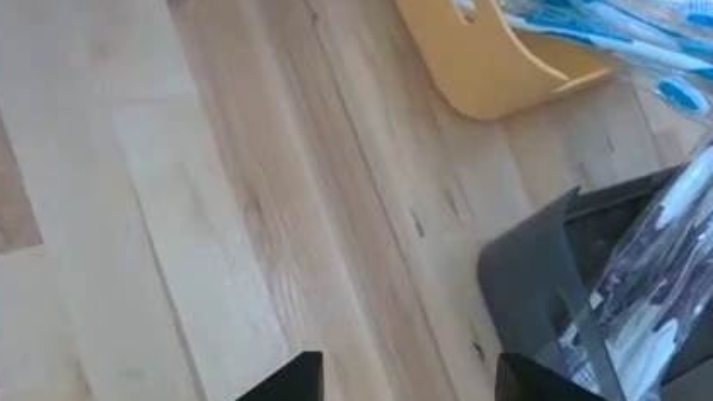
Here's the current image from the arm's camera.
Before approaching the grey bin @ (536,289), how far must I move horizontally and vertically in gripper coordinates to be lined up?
right by 7.7cm, down by 4.4cm
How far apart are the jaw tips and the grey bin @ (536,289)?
18.3cm
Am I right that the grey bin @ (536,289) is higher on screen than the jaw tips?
yes
